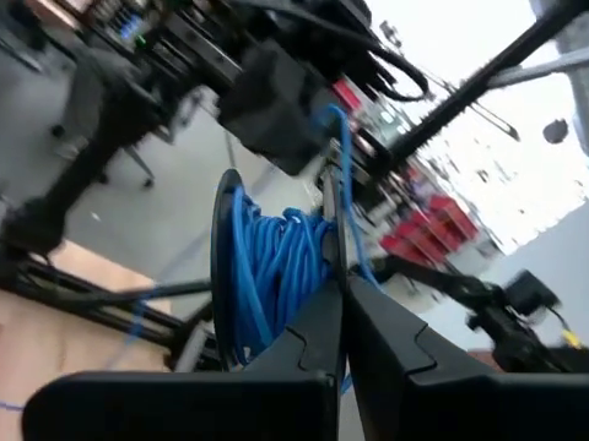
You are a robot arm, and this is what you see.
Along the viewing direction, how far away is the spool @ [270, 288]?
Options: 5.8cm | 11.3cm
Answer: 11.3cm
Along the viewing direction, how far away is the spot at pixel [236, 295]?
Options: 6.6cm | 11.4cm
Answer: 11.4cm
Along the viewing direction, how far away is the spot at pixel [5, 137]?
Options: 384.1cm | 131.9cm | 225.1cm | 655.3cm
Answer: 225.1cm
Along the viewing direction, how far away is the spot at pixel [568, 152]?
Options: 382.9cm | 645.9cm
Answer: 382.9cm
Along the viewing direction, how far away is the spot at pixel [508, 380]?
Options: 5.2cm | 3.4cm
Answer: 3.4cm
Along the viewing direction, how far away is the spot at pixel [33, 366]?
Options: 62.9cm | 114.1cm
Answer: 62.9cm
